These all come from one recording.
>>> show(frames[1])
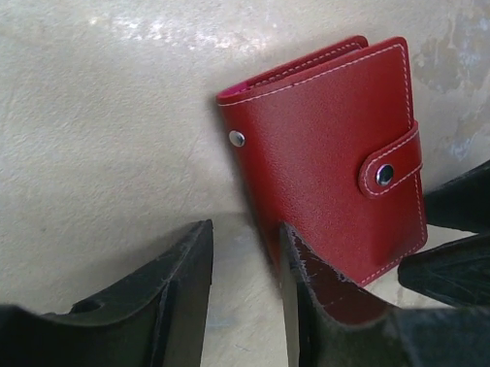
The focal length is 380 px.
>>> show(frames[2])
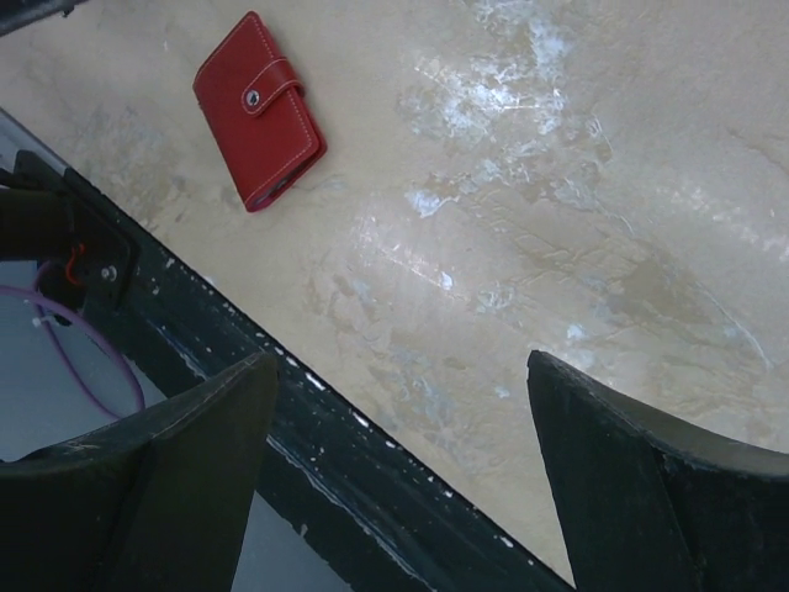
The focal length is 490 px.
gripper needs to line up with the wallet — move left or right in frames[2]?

left

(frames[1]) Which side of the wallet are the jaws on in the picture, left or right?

left

